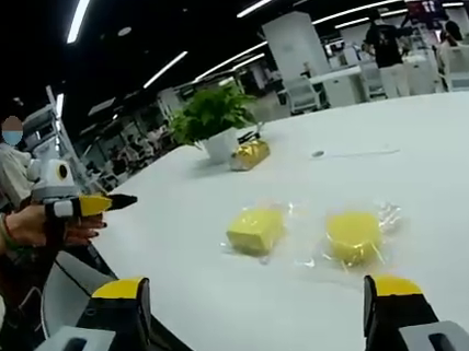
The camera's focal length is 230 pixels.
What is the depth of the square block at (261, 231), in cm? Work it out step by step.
Real span: about 10.5 cm
Endpoints: (227, 231), (284, 231)
Span in the image = 284 - 227 = 57 px
Distance = focal length * real span / span in the image = 230 * 10.5 / 57 = 42.4 cm
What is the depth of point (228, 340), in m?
0.251
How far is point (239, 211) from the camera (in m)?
0.567
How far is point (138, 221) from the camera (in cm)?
78.7
